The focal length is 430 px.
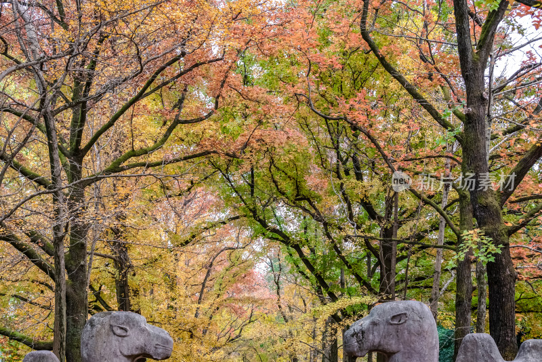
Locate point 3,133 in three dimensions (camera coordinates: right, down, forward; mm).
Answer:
(-5811, -1036, 9398)

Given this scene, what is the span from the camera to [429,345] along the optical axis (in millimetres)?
3371

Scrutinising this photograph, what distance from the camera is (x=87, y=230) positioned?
8234 mm

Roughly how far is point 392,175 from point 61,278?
6676 millimetres

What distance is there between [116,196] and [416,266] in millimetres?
8741

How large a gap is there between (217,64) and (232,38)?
56.0 inches

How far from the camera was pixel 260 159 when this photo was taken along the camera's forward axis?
37.3 feet

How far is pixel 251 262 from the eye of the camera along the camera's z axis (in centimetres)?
1488

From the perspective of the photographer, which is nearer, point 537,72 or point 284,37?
point 537,72

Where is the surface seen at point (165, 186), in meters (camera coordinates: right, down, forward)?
(-2.82, 0.15, 11.59)

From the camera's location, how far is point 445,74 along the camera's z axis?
307 inches

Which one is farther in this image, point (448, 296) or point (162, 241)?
point (448, 296)

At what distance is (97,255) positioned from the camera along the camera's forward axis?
9086mm

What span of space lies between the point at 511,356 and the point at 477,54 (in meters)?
4.17

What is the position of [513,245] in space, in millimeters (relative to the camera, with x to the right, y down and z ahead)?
(3299, 879, 5887)

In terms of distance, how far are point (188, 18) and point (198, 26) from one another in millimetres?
661

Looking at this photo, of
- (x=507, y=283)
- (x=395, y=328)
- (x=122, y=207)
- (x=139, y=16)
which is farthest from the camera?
(x=122, y=207)

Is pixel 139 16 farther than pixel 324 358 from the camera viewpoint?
No

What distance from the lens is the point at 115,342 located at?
3.67m

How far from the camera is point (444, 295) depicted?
12859 mm

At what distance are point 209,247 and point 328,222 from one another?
5134mm

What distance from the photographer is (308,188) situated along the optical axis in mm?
11742

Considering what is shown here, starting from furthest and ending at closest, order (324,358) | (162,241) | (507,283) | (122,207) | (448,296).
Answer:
(324,358) > (448,296) > (162,241) > (122,207) > (507,283)
